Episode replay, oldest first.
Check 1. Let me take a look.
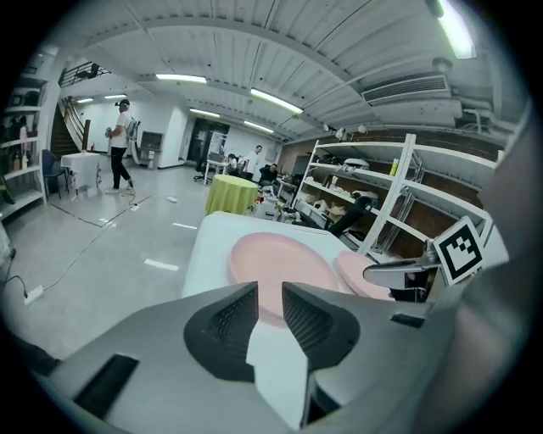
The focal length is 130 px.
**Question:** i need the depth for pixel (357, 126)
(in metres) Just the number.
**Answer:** 2.26

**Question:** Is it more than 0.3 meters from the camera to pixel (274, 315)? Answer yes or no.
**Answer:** No.

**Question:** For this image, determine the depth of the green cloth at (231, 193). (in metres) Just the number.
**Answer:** 1.45

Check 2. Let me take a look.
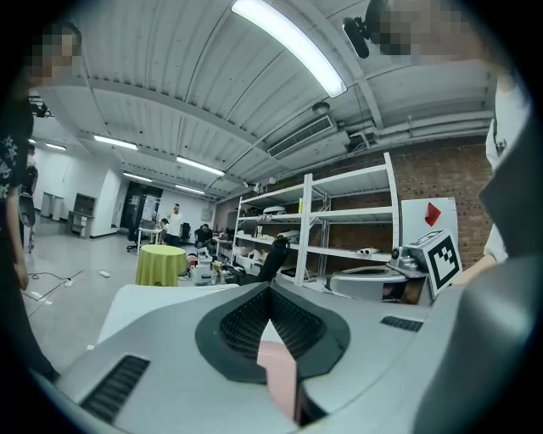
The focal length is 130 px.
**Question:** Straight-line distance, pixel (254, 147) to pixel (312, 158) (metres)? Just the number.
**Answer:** 1.12

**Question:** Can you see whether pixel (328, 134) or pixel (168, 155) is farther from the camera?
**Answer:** pixel (168, 155)

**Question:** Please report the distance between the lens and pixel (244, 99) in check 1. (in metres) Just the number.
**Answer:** 3.06

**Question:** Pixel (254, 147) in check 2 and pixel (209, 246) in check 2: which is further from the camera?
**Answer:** pixel (209, 246) in check 2

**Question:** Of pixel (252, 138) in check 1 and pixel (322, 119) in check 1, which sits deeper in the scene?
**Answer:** pixel (252, 138) in check 1

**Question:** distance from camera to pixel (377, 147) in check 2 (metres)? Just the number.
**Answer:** 1.47

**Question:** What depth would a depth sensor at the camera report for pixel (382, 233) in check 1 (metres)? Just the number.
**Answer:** 1.60

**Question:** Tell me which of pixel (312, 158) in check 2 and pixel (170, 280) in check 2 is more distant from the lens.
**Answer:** pixel (312, 158) in check 2

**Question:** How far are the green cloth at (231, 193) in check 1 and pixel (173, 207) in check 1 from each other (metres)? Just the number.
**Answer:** 1.29

